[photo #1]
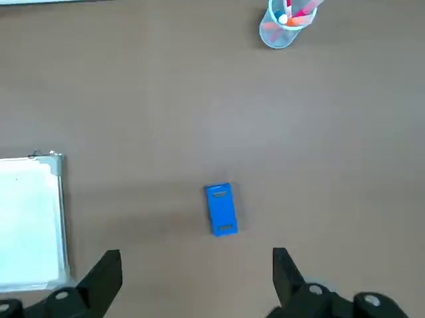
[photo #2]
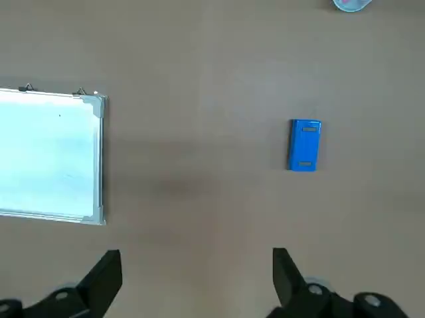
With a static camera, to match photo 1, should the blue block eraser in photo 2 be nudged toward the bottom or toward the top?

toward the bottom

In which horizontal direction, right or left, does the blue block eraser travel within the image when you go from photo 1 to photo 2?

right

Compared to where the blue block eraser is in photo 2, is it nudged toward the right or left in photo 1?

left

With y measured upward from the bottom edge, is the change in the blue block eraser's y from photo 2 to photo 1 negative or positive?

negative

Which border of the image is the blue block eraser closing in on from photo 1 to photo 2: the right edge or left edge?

right edge

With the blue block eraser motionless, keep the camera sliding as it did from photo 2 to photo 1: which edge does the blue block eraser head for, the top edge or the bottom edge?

the bottom edge

